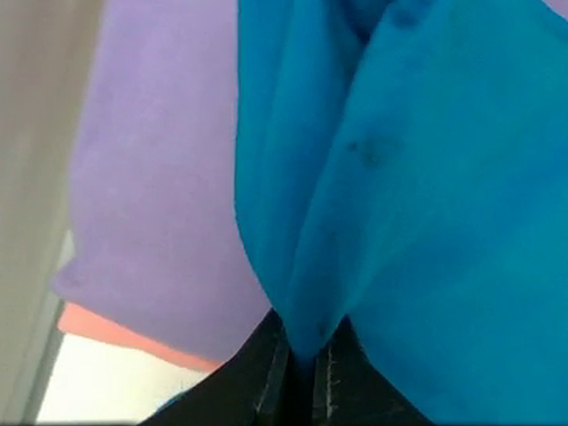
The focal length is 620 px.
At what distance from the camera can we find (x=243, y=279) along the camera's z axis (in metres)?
0.32

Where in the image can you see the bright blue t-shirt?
(471, 186)

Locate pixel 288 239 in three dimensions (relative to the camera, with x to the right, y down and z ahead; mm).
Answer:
(1, 6, 129)

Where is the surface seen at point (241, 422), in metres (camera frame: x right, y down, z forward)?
(-0.006, 0.027, 0.080)

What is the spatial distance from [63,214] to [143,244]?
89 mm

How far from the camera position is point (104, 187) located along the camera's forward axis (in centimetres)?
33.6

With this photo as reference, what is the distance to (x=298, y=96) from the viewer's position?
5.02 inches

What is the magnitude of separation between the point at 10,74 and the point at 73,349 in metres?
0.16

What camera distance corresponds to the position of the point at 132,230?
33.2 cm

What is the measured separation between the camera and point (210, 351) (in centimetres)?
32.3

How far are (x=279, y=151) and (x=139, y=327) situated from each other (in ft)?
0.76

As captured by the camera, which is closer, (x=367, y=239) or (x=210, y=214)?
(x=367, y=239)

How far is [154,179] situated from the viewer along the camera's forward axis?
1.080ft

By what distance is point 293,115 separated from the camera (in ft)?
0.42

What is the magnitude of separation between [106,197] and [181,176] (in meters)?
0.04

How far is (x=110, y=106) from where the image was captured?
337 mm

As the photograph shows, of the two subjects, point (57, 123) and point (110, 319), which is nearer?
point (110, 319)

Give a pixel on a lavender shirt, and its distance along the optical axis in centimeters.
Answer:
(158,154), 32.9 centimeters

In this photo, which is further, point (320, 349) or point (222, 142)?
point (222, 142)
